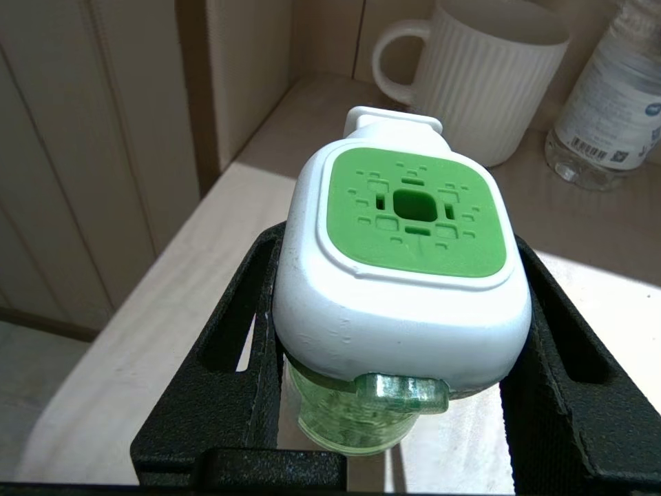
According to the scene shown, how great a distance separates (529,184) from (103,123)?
47.8 centimetres

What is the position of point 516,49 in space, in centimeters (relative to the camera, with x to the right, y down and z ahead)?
(10.9, -11.6, 25.6)

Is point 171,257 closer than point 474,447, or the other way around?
point 474,447

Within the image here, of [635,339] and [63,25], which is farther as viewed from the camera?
[63,25]

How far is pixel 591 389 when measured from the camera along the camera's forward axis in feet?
0.21

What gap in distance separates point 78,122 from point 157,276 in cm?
42.1

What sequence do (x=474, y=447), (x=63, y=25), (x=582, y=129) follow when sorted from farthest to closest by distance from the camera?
(x=63, y=25), (x=582, y=129), (x=474, y=447)

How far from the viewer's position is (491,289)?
0.230 feet

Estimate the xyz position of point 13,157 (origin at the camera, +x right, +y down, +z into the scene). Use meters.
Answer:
(-0.428, -0.123, 0.622)

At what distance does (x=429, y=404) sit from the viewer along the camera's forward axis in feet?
0.23

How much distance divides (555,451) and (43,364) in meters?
1.09

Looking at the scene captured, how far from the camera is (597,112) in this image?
0.29m

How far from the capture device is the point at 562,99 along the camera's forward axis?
0.35 meters

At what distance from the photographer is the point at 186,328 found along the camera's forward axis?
0.684 ft

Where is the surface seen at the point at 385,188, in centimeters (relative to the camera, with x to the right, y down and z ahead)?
(1.0, -1.1, 8.2)

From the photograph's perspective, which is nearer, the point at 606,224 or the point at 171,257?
the point at 171,257

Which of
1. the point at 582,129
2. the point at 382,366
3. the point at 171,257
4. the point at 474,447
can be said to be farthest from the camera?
the point at 582,129

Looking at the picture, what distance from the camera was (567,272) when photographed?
0.870 feet

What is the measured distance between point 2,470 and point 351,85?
2.992 feet

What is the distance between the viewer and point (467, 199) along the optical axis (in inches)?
3.21

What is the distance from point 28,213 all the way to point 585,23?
2.518ft

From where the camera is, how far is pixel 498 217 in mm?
79
